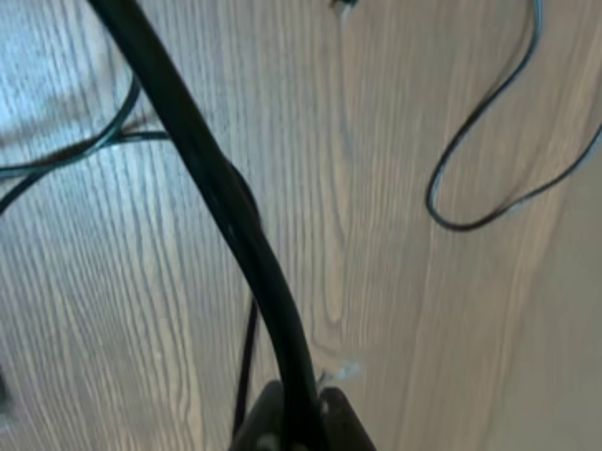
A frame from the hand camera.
Q: Judging by depth only, is the point at column 155, row 12 nearer to the viewer than the point at column 274, row 95? Write 1 for yes and 0 for no.
A: 1
Q: For this photo, is the point at column 93, row 402 or the point at column 208, row 33 closer to the camera?
A: The point at column 208, row 33 is closer to the camera.
Q: Which one's nearer, the point at column 123, row 272 or the point at column 445, row 100?
A: The point at column 123, row 272 sits closer.
Q: Range to the point at column 402, row 146, in cm? A rough figure will do.
A: It's roughly 38 centimeters from the lens.
Q: Could you tell me how far apart the point at column 155, row 12 and the point at column 274, row 95 really are, in cm? A rough figure will do.
A: ~8 centimeters
